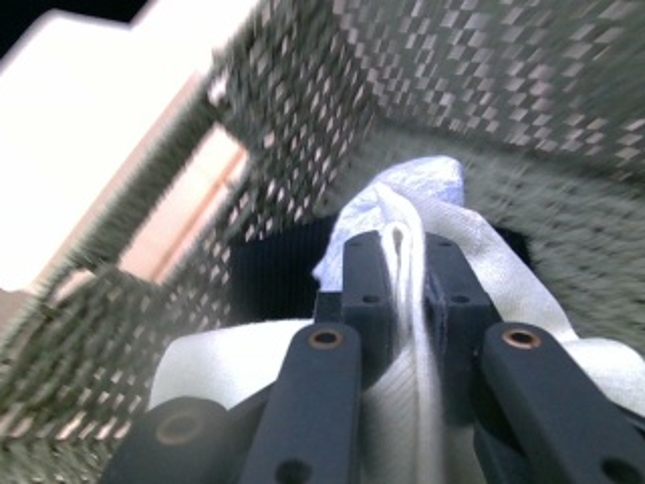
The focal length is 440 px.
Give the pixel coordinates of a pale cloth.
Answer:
(494, 273)

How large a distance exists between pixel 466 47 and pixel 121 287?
0.191 meters

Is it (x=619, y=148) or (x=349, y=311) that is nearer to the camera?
(x=349, y=311)

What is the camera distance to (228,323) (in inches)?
10.37

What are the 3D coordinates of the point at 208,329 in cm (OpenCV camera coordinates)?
(-6.4, 5.0, 25.4)

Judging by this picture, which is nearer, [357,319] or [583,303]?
[357,319]

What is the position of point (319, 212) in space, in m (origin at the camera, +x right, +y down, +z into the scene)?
(-0.001, -0.018, 0.278)

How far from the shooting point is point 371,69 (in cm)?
25.5

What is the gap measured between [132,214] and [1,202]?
29.5cm

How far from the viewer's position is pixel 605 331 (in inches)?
7.01

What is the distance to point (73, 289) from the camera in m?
0.190

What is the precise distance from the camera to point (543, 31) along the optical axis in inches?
6.44

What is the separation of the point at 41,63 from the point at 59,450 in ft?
1.379

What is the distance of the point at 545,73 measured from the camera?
18.1 cm

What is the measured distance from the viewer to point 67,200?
0.368 meters

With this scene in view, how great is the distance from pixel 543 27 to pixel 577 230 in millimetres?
95

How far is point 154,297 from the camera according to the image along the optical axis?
0.715 feet
